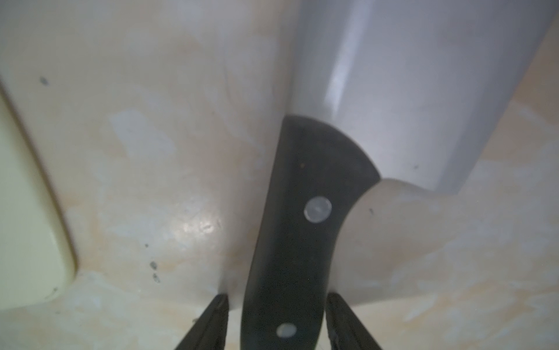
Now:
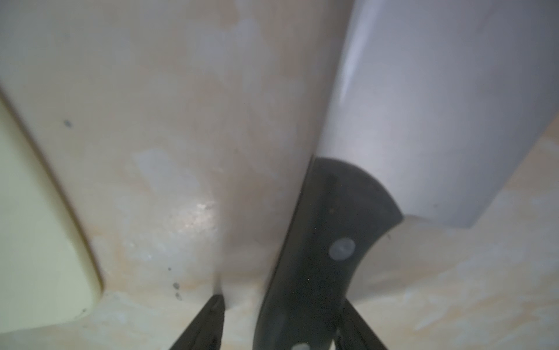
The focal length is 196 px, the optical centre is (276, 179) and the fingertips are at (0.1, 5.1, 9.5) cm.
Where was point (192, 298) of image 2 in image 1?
[171, 280]
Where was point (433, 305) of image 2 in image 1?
[422, 293]
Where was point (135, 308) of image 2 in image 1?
[111, 291]
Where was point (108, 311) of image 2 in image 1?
[82, 294]
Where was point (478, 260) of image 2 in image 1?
[467, 240]
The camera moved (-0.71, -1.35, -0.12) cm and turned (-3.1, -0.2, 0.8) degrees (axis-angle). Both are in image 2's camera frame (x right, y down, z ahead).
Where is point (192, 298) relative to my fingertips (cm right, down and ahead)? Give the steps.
Same point in image 1: (171, 280)
Lens distortion: small
With the camera's turn undone = (171, 280) rotated by (3.1, 0.2, -0.8) degrees = (176, 268)
Parallax in y = 268 − 298 = -30 px
Pixels from centre = 268 − 179 = 89 px
Depth = (focal length × move down − pixels from centre × move ahead) / parallax = (196 × (-1.35) − 89 × (-0.12)) / (-30) = (-264.6 − (-10.68)) / (-30) = -253.92 / (-30) = 8.5 cm
Right of the camera ≈ -3.6 cm
Down from the camera ≈ 4.8 cm
From the fingertips = (right, down, depth) − fingertips = (-3.6, 4.8, 8.5) − (0.1, 5.1, 9.5) = (-3.7, -0.3, -1.0) cm
Would the fingertips close on that exact spot? maybe
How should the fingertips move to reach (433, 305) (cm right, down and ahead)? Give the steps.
Same point in image 1: (422, 293)
Lens distortion: small
With the camera's turn undone = (422, 293) rotated by (3.1, 0.2, -0.8) degrees = (420, 278)
Parallax in y = 278 − 305 = -27 px
Pixels from centre = 278 − 179 = 99 px
Depth = (focal length × move down − pixels from centre × move ahead) / parallax = (196 × (-1.35) − 99 × (-0.12)) / (-27) = (-264.6 − (-11.88)) / (-27) = -252.72 / (-27) = 9.4 cm
Right of the camera ≈ 7.5 cm
Down from the camera ≈ 5.6 cm
From the fingertips = (right, down, depth) − fingertips = (7.5, 5.6, 9.4) − (0.1, 5.1, 9.5) = (7.4, 0.5, -0.1) cm
Would the fingertips close on that exact spot? no
